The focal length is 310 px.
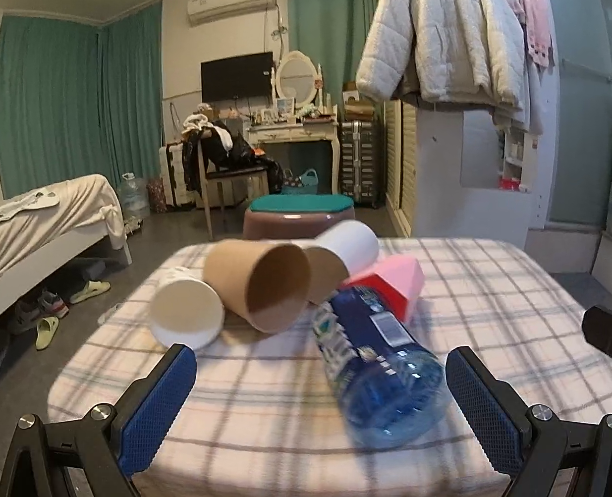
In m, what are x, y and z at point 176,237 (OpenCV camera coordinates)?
(-0.958, -0.086, 2.118)

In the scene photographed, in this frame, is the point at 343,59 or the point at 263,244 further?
the point at 343,59

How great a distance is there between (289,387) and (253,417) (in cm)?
4.0

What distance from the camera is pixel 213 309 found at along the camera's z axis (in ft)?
0.891

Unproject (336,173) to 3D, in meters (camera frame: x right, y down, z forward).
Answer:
(0.237, -0.600, 2.371)

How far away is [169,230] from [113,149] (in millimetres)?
1847

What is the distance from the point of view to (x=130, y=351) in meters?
0.263

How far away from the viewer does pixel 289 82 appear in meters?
2.463

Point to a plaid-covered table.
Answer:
(480,298)

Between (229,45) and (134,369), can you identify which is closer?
(134,369)

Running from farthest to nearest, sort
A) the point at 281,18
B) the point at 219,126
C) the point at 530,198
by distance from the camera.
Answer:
the point at 281,18, the point at 219,126, the point at 530,198

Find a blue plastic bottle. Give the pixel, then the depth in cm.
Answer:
(381, 367), 14.6 cm

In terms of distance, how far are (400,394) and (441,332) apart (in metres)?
0.152

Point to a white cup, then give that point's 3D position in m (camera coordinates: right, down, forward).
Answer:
[188, 313], at (-0.110, 0.059, 0.264)

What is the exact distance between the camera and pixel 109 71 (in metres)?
2.694

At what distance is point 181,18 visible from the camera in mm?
2355

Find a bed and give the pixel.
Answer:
(19, 229)

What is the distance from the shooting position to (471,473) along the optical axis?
130 millimetres

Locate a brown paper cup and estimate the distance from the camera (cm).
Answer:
(259,286), 35.0 cm

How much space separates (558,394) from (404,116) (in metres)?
1.910

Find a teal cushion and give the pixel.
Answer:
(302,204)

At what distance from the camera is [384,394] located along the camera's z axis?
14.1 cm

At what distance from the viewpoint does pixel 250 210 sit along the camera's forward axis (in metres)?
0.884
